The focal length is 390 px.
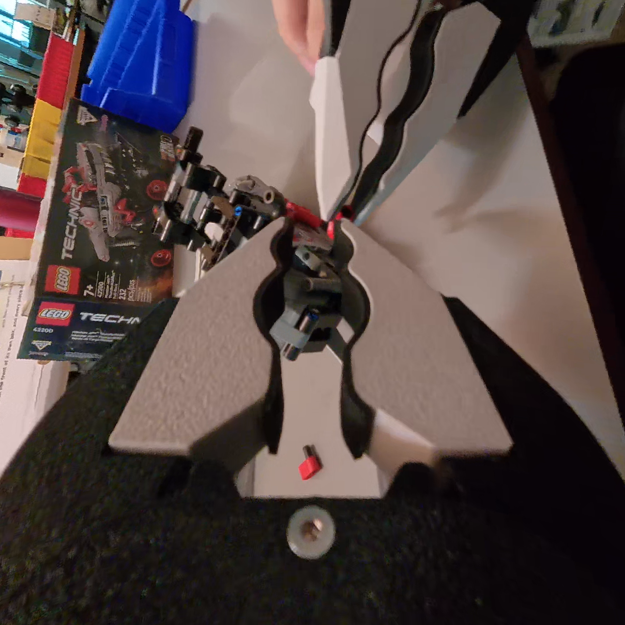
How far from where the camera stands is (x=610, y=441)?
144 mm

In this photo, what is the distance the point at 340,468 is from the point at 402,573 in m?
0.202

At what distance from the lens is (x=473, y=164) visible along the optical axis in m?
0.190

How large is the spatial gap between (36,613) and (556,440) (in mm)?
75

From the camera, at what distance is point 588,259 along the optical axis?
0.511ft

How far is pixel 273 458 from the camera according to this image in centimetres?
29.5

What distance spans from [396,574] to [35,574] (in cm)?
4.5

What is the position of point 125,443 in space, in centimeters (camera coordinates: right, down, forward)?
(-3.1, 2.1, 6.8)

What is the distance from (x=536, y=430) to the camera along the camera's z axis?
0.228 feet

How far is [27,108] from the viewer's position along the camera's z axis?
2035mm

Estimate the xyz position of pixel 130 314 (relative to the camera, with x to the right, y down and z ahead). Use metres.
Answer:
(-0.213, -0.002, 0.464)

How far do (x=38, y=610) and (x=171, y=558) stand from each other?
0.047 ft

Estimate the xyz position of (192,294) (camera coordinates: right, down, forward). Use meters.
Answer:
(-0.030, -0.006, 0.097)

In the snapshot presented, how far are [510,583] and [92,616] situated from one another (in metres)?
0.047

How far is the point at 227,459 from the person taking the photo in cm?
7.2

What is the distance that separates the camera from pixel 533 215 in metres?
0.167

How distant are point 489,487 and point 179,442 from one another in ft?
0.161

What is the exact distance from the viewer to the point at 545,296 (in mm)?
163
